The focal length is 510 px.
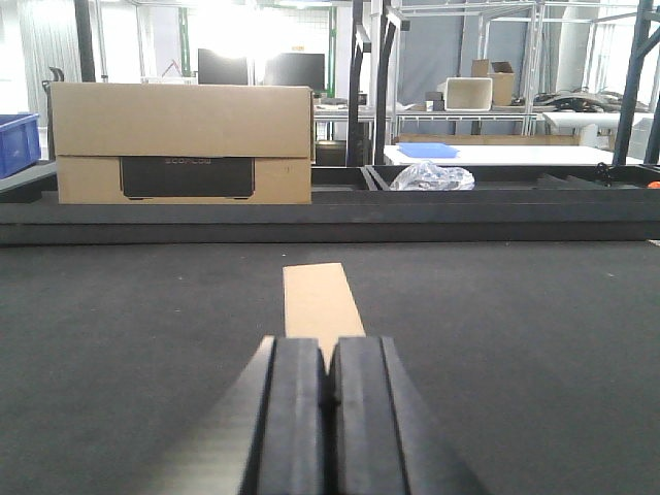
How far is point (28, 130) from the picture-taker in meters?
1.838

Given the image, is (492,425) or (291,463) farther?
(492,425)

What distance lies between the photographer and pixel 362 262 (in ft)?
2.951

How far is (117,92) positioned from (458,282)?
2.262 ft

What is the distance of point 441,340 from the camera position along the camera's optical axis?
64.2 cm

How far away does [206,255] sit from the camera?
36.35 inches

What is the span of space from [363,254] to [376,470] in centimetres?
87.0

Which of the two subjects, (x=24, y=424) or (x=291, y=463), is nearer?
(x=291, y=463)

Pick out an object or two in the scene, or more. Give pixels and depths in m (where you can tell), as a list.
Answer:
- narrow tan strip (318, 294)
- blue bin (19, 144): 1.766 m
- dark panel (188, 178): 0.980 m

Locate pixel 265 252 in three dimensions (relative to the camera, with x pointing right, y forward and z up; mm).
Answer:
(-107, 945, -47)

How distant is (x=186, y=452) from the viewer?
77mm

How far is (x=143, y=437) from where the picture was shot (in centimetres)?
46.7

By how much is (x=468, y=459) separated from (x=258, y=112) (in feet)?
2.308

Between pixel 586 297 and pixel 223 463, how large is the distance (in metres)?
0.812

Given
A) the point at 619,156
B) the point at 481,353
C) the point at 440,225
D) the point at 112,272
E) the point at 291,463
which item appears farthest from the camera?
the point at 619,156

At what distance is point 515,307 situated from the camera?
734 millimetres

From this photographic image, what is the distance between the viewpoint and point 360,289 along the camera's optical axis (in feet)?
2.585

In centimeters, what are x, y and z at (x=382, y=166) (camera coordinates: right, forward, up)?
(22.7, 197.0, 23.4)
